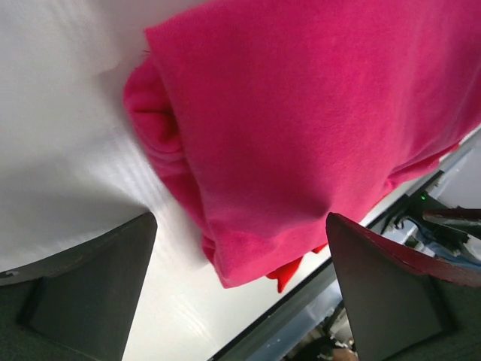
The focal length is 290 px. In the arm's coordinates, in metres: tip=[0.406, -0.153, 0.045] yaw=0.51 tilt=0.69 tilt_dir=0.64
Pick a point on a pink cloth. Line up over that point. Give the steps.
Pink cloth: at (281, 113)
Where the gripper would land: (236, 223)
Offset right in the picture ~ 0.012 m
Offset up in the picture ~ 0.064 m
Picture right, in the arm's axes = (cos(yaw), sin(yaw)) = (cos(0.51), sin(0.51)) = (0.873, 0.488)
Picture up, in the arm's axes = (-sin(yaw), cos(yaw)) = (-0.488, 0.873)
Move = offset right * picture right + offset up * picture up = 0.012 * (0.873, 0.488) + 0.064 * (-0.488, 0.873) = (-0.021, 0.062) m
Goal = tip + move = (0.406, -0.153) + (-0.021, 0.062) = (0.385, -0.091) m
Length of the move = sqrt((-0.021)**2 + 0.062**2) = 0.065 m
Lined up to begin with (within 0.02 m)? 0.065 >= 0.02, so no
